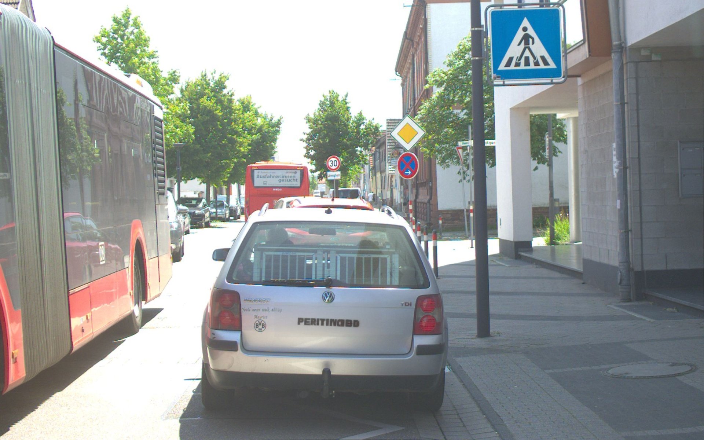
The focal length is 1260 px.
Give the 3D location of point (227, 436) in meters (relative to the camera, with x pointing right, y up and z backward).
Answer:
(-0.80, -1.43, -8.17)

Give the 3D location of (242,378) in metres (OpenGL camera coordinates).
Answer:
(-0.68, -1.03, -8.01)

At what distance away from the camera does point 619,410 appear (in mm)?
8721

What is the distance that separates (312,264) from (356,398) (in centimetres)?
110

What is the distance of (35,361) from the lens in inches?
338

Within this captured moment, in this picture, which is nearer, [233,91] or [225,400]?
[225,400]

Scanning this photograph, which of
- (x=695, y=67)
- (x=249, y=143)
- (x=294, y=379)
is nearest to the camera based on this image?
(x=294, y=379)

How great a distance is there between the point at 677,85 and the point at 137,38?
123 ft

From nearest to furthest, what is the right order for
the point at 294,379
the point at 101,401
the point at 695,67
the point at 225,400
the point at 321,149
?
the point at 294,379
the point at 225,400
the point at 101,401
the point at 695,67
the point at 321,149

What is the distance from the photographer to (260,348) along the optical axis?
800 centimetres

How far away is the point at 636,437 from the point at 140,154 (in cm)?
956

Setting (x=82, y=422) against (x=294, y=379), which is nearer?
(x=294, y=379)

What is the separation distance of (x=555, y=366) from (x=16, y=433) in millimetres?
4758

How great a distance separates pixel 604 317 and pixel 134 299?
532cm

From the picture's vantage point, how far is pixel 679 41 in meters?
15.1

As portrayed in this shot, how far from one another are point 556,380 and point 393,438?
2692mm

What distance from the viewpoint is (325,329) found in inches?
311

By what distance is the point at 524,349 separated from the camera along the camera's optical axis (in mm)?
12239

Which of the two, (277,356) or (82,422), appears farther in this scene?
(82,422)

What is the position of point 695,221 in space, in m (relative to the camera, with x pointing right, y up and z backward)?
(4.32, -0.08, -15.73)

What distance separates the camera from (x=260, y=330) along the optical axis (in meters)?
7.99

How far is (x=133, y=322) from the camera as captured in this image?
526 inches

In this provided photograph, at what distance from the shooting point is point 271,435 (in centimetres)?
820
